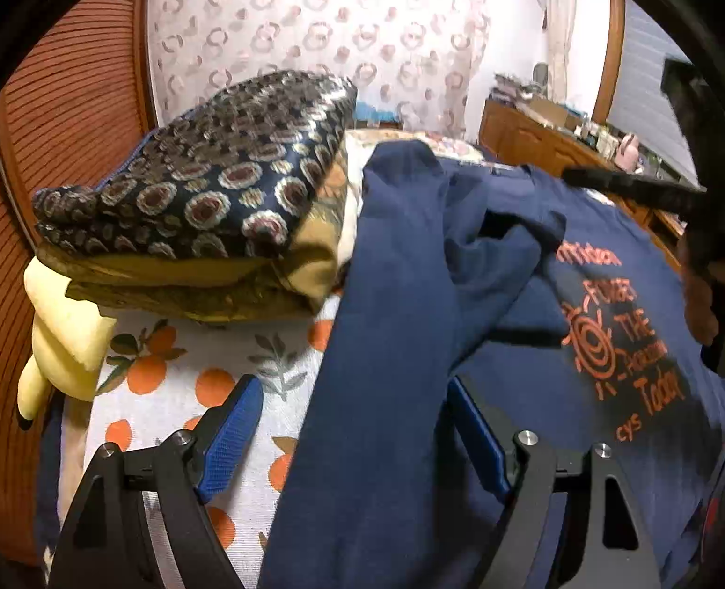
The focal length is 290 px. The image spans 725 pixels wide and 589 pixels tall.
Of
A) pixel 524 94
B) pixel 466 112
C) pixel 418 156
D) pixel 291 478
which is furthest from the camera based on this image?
pixel 466 112

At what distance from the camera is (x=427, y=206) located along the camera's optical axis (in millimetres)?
212

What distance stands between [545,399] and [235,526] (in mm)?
151

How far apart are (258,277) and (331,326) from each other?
44 mm

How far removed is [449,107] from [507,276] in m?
2.056

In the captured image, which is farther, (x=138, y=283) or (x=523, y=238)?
(x=523, y=238)

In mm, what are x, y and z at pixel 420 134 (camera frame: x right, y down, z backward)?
(282, -776, -1238)

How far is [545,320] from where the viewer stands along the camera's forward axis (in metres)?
0.151

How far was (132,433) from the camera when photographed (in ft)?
0.296

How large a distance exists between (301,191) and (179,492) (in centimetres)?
10.3

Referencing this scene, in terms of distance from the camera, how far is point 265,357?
0.128 metres

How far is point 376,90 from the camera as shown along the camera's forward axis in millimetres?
1568

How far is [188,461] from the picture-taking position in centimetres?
6.0

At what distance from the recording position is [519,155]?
152.2 centimetres

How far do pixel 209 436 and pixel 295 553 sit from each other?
2.06 inches

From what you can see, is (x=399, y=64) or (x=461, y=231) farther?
(x=399, y=64)

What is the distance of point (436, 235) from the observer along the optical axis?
7.21 inches

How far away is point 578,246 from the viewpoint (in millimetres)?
223

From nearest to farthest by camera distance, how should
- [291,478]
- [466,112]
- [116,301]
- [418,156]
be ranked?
[291,478], [116,301], [418,156], [466,112]

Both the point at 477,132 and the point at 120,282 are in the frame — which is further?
the point at 477,132

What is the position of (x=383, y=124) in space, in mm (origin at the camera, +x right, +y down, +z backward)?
(132, -1045, -1563)

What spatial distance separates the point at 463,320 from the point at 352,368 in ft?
0.208

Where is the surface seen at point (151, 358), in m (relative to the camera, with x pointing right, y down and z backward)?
(-0.110, 0.032, -0.119)
